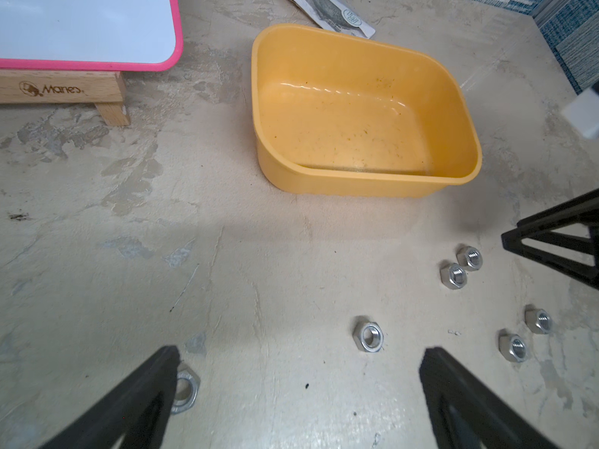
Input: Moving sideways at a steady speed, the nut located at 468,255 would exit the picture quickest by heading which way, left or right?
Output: Right.
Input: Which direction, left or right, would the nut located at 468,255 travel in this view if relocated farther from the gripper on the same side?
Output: Right.
